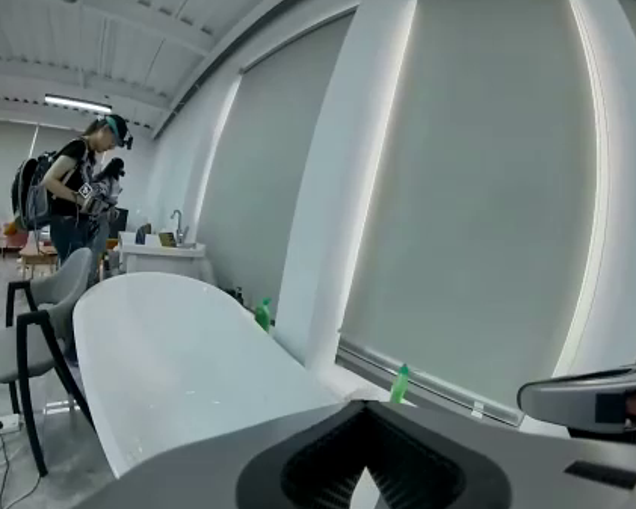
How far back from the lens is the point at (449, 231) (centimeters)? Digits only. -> 65.3
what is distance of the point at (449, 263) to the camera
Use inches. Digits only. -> 25.2
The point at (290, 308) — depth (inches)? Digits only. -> 33.8
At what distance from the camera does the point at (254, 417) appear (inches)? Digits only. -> 31.8
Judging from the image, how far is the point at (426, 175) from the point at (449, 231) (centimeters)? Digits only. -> 21.9
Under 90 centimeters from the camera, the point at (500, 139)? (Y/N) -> Y.
